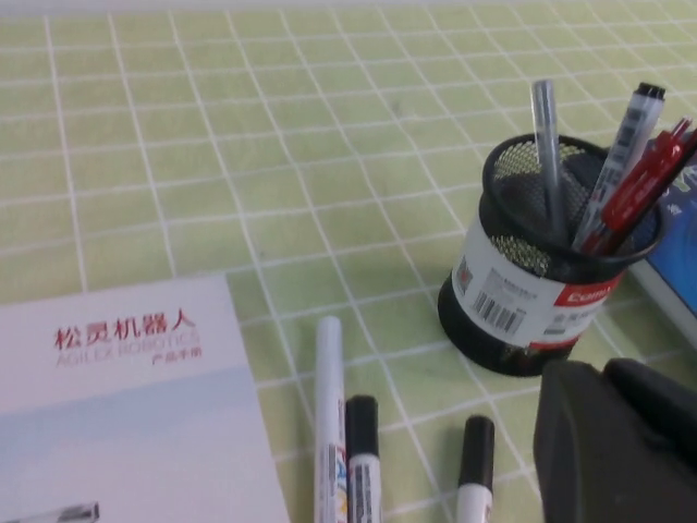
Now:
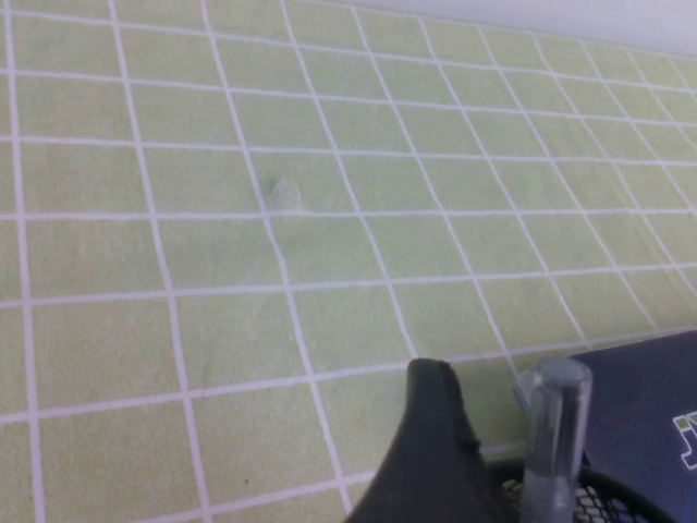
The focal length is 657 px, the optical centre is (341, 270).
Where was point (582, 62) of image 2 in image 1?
[586, 18]
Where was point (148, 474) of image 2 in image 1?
[369, 230]
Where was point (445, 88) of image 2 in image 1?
[491, 47]
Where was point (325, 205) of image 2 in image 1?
[428, 116]
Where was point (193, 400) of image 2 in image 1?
[381, 203]
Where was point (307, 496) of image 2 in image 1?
[448, 237]
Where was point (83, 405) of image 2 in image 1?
[331, 206]
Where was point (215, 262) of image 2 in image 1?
[375, 147]
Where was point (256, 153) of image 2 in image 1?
[383, 95]
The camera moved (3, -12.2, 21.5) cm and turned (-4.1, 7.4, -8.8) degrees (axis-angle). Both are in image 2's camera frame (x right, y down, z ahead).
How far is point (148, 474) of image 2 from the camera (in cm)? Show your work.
Match in image 1: (369, 230)
Lens distortion: small
With the camera's turn undone = (369, 230) rotated by (4.1, -7.4, 8.8) degrees = (294, 181)
Shift in y = 181 - 474 = -293 px
Pixels from centre = 181 - 270 = -89 px
Depth = (focal length * move down - pixels from centre * move ahead) / shift = (657 * (-12.2) - (-89) * 21.5) / (-293) = (-8015.4 - (-1913.5)) / (-293) = -6101.9 / (-293) = 20.8 cm
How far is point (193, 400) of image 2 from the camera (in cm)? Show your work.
Match in image 1: (381, 203)
Lens distortion: small
With the camera's turn undone = (381, 203) rotated by (4.1, -7.4, 8.8) degrees = (310, 156)
Shift in y = 156 - 400 = -244 px
Pixels from centre = 156 - 270 = -114 px
Depth = (focal length * move down - pixels from centre * move ahead) / shift = (657 * (-12.2) - (-114) * 21.5) / (-244) = (-8015.4 - (-2451)) / (-244) = -5564.4 / (-244) = 22.8 cm
